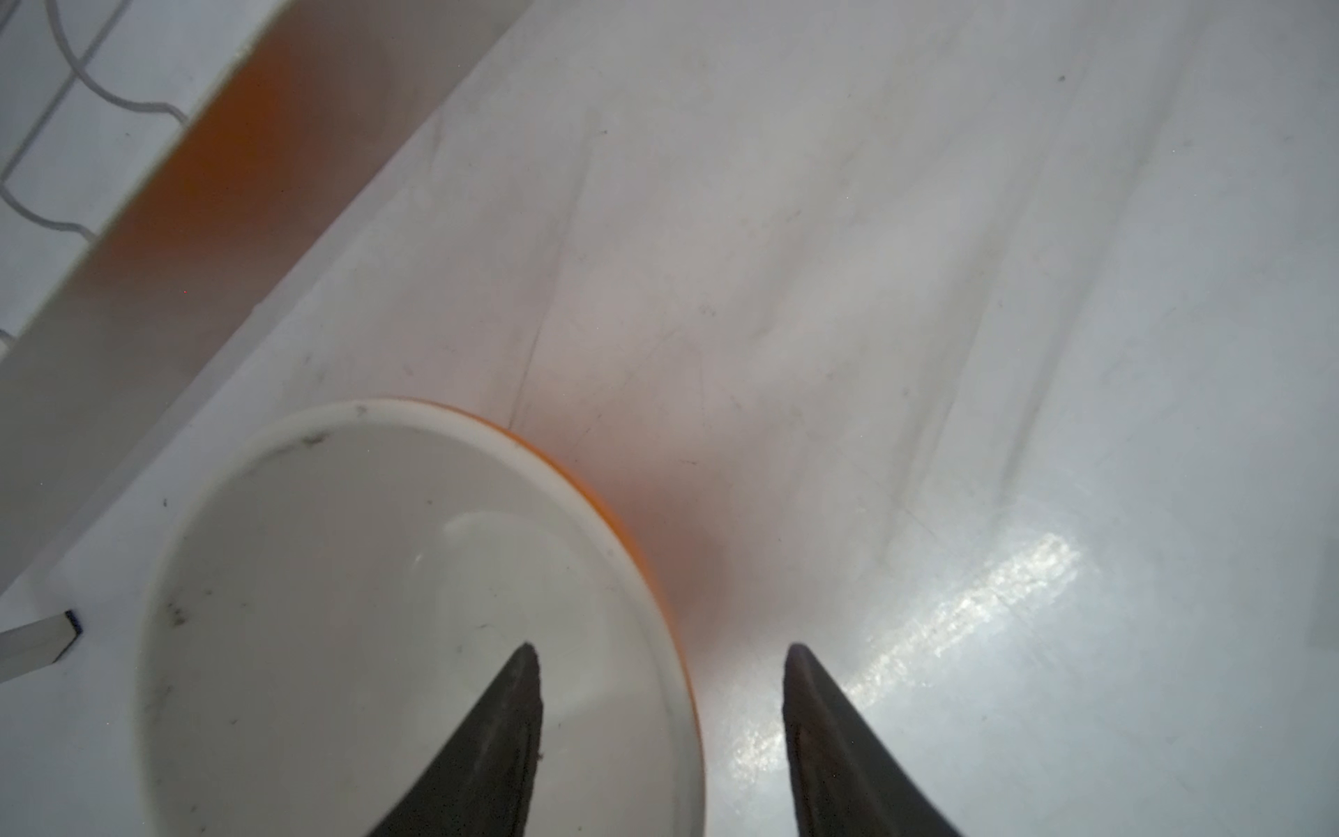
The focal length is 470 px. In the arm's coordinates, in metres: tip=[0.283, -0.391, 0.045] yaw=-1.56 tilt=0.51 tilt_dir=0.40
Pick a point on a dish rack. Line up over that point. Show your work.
Dish rack: pixel (217, 204)
Where the gripper would land: (686, 606)
Error right in the picture ≈ -0.076 m
Error up in the picture ≈ 0.086 m
Picture right, in the arm's axes = (cos(yaw), sin(yaw)) = (cos(-1.56), sin(-1.56)) = (0.011, -1.000)
Picture up, in the arm's axes = (-sin(yaw), cos(yaw)) = (1.000, 0.011)
Move = error right × picture right + error up × picture up = -0.076 × (0.011, -1.000) + 0.086 × (1.000, 0.011) = (0.085, 0.077) m
Target = tip + move = (0.283, -0.391) + (0.085, 0.077) = (0.368, -0.314) m
Length of the move = √(0.085² + 0.077²) = 0.115 m
Lined up before the move (within 0.02 m)? 0.115 ≥ 0.02, so no
